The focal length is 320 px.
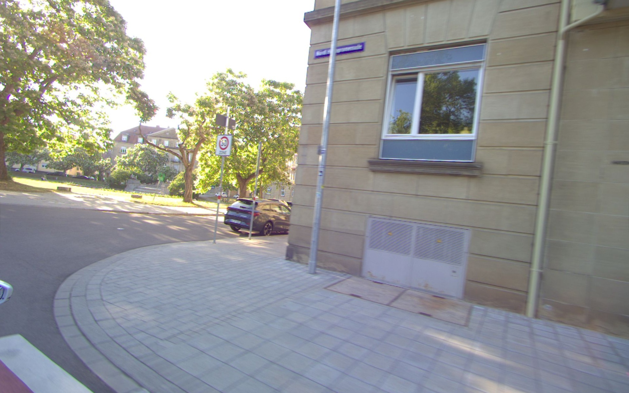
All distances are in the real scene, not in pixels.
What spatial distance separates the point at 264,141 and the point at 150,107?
1206cm

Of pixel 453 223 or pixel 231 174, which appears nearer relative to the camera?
pixel 453 223

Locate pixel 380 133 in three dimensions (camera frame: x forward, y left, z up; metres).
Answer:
(6.61, -1.31, 1.41)

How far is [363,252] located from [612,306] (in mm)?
3892

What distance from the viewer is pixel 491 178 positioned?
551 centimetres

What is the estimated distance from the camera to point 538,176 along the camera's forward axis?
5.20 m

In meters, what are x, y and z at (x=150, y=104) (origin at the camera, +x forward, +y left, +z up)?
(23.48, 12.00, 7.06)

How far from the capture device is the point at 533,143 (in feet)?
17.3

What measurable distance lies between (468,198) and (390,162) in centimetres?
153

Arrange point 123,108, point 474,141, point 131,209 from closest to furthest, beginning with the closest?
1. point 474,141
2. point 131,209
3. point 123,108

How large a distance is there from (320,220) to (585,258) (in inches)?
171

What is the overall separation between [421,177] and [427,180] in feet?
0.40

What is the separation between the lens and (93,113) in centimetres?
2578

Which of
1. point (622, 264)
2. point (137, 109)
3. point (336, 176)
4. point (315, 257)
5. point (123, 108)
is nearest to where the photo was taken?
point (622, 264)

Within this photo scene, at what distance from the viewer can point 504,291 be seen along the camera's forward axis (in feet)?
17.6

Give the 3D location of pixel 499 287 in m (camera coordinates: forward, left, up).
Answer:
(5.42, -3.07, -1.32)

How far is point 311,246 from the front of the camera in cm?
724

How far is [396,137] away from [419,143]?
1.72 feet

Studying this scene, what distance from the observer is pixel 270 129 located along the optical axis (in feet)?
112

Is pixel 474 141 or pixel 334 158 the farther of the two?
pixel 334 158

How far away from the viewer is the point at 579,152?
16.3 feet

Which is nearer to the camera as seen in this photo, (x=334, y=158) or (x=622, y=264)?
(x=622, y=264)

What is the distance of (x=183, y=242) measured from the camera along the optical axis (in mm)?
9490
